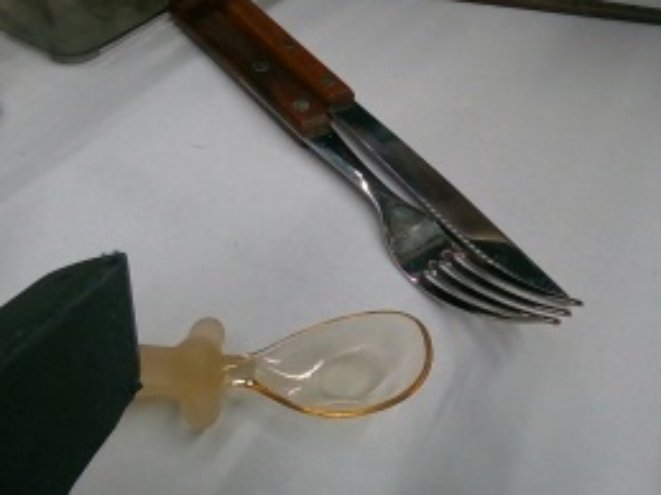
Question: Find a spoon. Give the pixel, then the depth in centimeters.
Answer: (x=345, y=363), 15 centimeters

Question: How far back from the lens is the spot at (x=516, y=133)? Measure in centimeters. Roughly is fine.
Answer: 22

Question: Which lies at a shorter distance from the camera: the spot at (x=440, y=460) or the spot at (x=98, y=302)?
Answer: spot at (x=98, y=302)

